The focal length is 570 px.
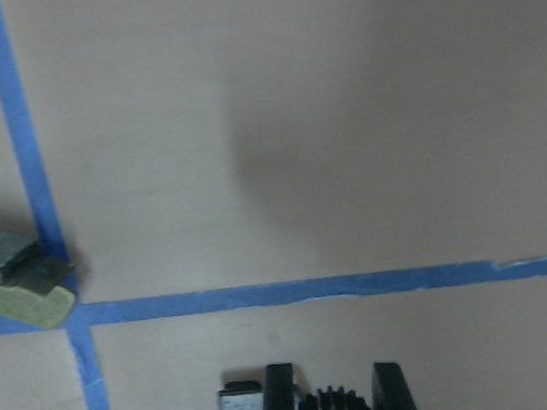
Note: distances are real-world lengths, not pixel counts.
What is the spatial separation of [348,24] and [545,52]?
0.243 feet

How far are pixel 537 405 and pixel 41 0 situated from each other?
0.860 feet

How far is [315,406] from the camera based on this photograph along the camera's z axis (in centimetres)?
15.3

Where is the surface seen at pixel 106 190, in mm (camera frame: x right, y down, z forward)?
(-66, -6, 229)

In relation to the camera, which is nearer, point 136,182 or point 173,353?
point 136,182

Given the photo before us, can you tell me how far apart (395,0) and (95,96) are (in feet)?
0.386

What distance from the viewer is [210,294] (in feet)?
0.787

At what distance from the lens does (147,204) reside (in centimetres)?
23.0

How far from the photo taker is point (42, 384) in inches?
9.98

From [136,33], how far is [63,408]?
165 mm

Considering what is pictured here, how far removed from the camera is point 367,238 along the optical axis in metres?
0.231

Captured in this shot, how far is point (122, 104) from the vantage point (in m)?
0.220

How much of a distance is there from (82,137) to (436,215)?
14.3 centimetres

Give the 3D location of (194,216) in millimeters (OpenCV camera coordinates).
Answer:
(-32, 5, 231)

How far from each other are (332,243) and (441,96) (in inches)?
2.81

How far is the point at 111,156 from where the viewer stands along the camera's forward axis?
225 mm

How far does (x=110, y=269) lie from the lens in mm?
238

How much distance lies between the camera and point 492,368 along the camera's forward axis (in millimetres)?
246

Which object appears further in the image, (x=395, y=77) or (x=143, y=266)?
(x=143, y=266)

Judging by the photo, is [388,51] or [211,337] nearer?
[388,51]

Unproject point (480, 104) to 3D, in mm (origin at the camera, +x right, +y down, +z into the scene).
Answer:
(79, -38, 216)
